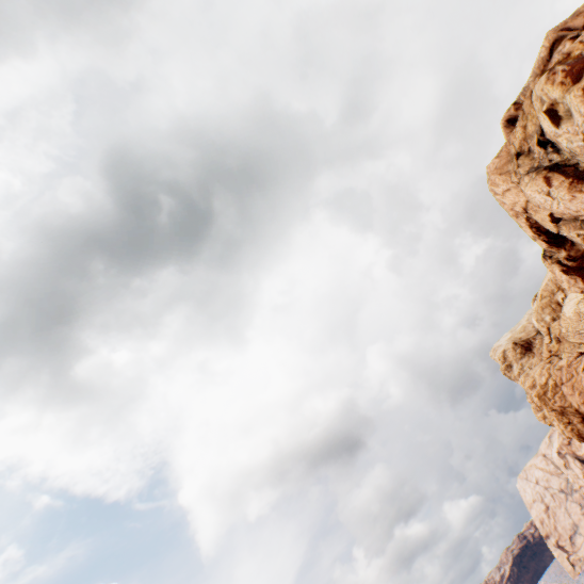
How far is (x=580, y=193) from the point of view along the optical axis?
14.5 metres

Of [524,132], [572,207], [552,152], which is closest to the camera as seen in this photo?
[572,207]

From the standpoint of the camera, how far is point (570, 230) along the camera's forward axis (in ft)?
54.4

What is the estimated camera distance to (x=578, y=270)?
2017 centimetres

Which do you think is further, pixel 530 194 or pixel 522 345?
pixel 522 345

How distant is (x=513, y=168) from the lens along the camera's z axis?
63.0 feet

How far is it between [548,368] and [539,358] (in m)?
7.72

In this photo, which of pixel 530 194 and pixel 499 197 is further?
pixel 499 197

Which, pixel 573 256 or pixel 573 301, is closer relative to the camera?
pixel 573 256

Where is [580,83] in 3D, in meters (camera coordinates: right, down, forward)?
(13.87, -9.61, 14.23)

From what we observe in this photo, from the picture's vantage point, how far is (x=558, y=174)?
1540 cm

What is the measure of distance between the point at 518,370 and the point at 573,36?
67172 millimetres

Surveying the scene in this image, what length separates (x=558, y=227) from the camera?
18.4 meters

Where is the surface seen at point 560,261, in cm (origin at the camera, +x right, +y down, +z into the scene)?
(1822, -204, 2079)

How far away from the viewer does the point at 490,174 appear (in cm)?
2106

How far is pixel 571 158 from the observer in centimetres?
1519

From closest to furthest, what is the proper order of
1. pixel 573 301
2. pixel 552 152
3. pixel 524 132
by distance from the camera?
pixel 552 152, pixel 524 132, pixel 573 301

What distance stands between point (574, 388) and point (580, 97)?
5718cm

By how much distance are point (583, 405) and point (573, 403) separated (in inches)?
56.2

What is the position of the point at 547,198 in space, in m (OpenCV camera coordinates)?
(13.18, -4.62, 15.61)

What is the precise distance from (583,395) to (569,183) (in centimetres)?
5512

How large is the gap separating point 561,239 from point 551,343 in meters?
53.9

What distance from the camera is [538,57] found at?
20.8 m
